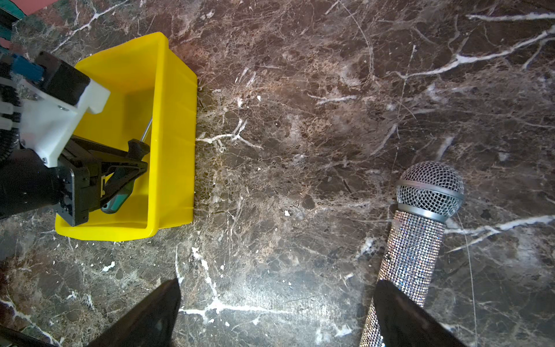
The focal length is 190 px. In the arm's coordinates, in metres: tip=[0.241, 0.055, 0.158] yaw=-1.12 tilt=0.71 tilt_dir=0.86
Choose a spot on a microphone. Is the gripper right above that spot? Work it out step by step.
Microphone: at (430, 189)
Going straight down, the gripper lands at: (312, 243)
Error right in the picture ~ 0.106 m
Error up in the picture ~ 0.051 m
Picture right, in the arm's axes = (cos(yaw), sin(yaw)) = (cos(-1.12), sin(-1.12)) = (0.436, -0.900)
Picture up, in the arm's axes = (-sin(yaw), cos(yaw)) = (0.900, 0.436)
Move = error right * picture right + error up * picture up = 0.106 * (0.436, -0.900) + 0.051 * (0.900, 0.436) = (0.092, -0.073) m
Goal = tip + move = (0.241, 0.055) + (0.092, -0.073) = (0.333, -0.018) m
Distance to move = sqrt(0.092**2 + (-0.073)**2) = 0.117 m
Lined up (within 0.02 m)? 0.117 >= 0.02, so no
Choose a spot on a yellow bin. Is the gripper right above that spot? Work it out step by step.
Yellow bin: at (164, 199)
Going straight down, the gripper lands at: (312, 243)
Error right in the picture ~ -0.159 m
Error up in the picture ~ 0.049 m
Picture right, in the arm's axes = (cos(yaw), sin(yaw)) = (cos(-1.12), sin(-1.12)) = (0.436, -0.900)
Picture up, in the arm's axes = (-sin(yaw), cos(yaw)) = (0.900, 0.436)
Move = error right * picture right + error up * picture up = -0.159 * (0.436, -0.900) + 0.049 * (0.900, 0.436) = (-0.025, 0.164) m
Goal = tip + move = (0.241, 0.055) + (-0.025, 0.164) = (0.216, 0.219) m
Distance to move = sqrt((-0.025)**2 + 0.164**2) = 0.166 m
Lined up (within 0.02 m)? 0.166 >= 0.02, so no
